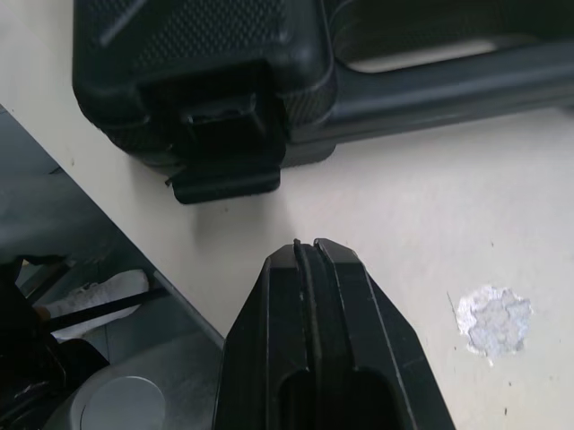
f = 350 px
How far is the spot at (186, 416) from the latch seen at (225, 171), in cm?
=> The latch seen at (225, 171) lies at a distance from the spot at (186, 416) of about 19.9 centimetres.
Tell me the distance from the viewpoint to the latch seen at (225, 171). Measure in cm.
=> Seen from the camera, the latch seen at (225, 171) lies at a depth of 9.6 centimetres.
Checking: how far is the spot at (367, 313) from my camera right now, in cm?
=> The camera sees the spot at (367, 313) at a depth of 6.3 centimetres.
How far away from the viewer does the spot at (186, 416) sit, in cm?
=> Measured from the camera, the spot at (186, 416) is 22.6 centimetres away.
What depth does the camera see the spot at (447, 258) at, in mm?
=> The camera is separated from the spot at (447, 258) by 114 millimetres.
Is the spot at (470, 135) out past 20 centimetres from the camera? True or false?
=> False
